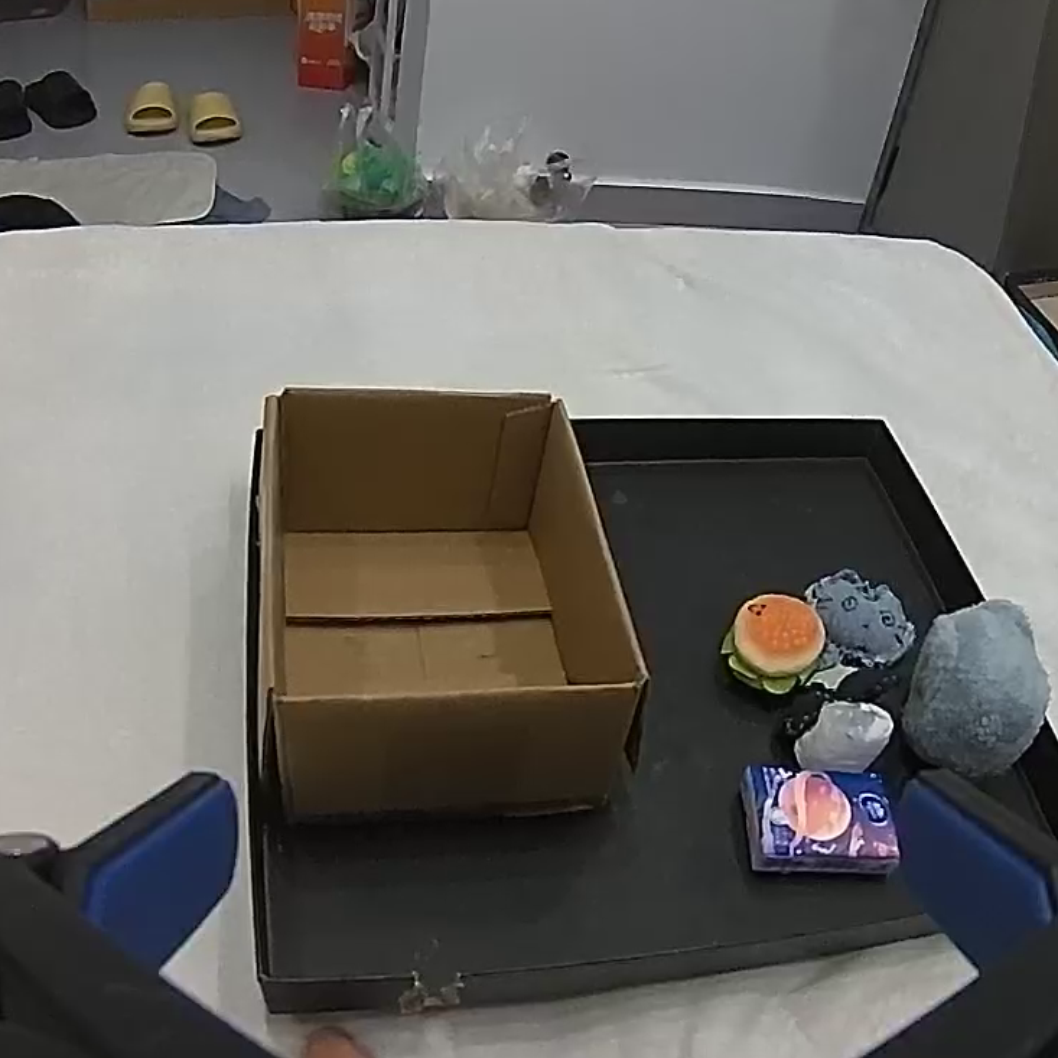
[request] If arms enter from the left and right edges of the photo and the nearer arm always does the grasp, should the right arm take the blue packet seen at (806, 819)? Answer in JSON.
[reply] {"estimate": "yes"}
[request] If this photo were flipped left to right, which half would the burger plush seen at (774, 644) appear in, left or right? Answer in JSON.
[reply] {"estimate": "left"}
